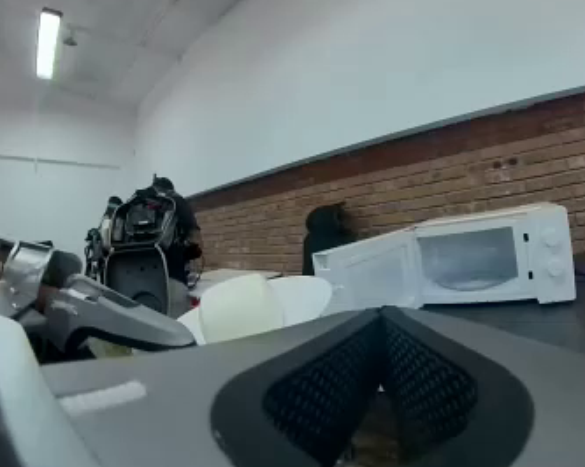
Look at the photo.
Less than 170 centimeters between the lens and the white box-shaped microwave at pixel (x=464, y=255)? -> Yes
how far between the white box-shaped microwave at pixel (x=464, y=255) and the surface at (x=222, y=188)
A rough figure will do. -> 201 centimeters
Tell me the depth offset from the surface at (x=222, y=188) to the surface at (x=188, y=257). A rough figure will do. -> -64 centimeters
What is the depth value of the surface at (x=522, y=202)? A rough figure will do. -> 82 centimeters
